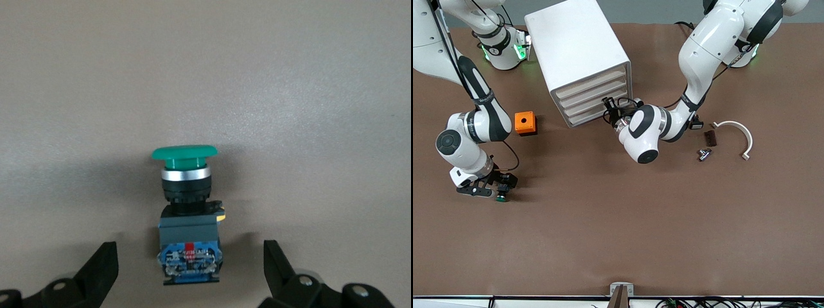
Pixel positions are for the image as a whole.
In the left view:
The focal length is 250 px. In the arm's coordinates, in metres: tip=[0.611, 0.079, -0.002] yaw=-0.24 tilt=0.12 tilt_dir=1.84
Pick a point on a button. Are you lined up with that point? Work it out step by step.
Button: at (185, 211)
Spot straight below the gripper: (190, 245)
Error right in the picture ≈ 0.000 m
Error up in the picture ≈ 0.028 m
Picture right, in the arm's axes = (cos(yaw), sin(yaw)) = (cos(-0.24), sin(-0.24)) = (0.971, -0.238)
Picture up, in the arm's axes = (-sin(yaw), cos(yaw)) = (0.238, 0.971)
Move = error right × picture right + error up × picture up = 0.000 × (0.971, -0.238) + 0.028 × (0.238, 0.971) = (0.007, 0.027) m
Target = tip + move = (0.611, 0.079) + (0.007, 0.027) = (0.618, 0.106) m
Length of the move = √(0.007² + 0.027²) = 0.028 m
Lined up (within 0.02 m)? 0.028 ≥ 0.02, so no
